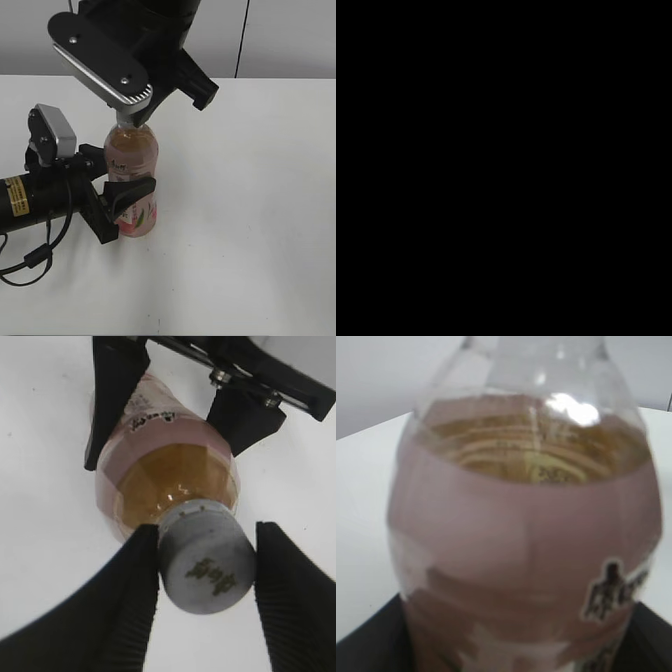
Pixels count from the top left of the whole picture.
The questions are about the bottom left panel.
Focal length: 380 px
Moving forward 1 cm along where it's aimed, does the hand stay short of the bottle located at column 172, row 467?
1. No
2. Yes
2.
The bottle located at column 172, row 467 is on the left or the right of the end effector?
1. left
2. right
1.
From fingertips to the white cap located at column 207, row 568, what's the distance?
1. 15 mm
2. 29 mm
1.
